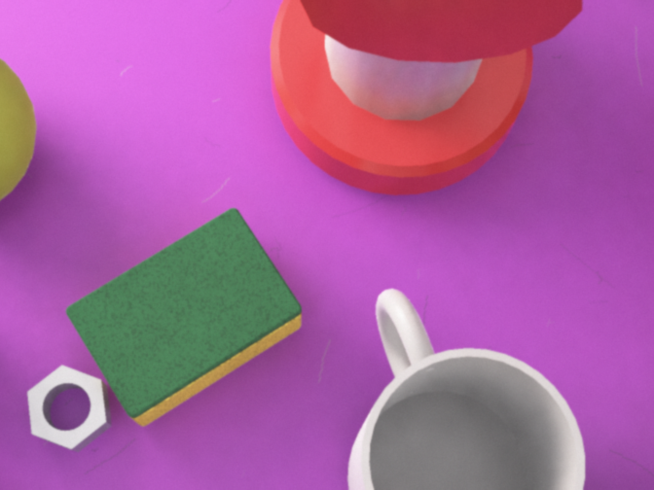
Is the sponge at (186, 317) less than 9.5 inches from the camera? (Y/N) N
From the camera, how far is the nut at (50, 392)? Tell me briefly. It's about 20.1 inches away.
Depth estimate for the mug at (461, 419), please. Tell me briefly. 20.6 inches, roughly.
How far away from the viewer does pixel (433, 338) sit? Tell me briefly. Close to 21.1 inches.
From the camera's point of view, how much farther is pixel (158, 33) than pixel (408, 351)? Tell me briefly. 4.8 inches.
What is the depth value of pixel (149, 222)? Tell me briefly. About 21.5 inches.
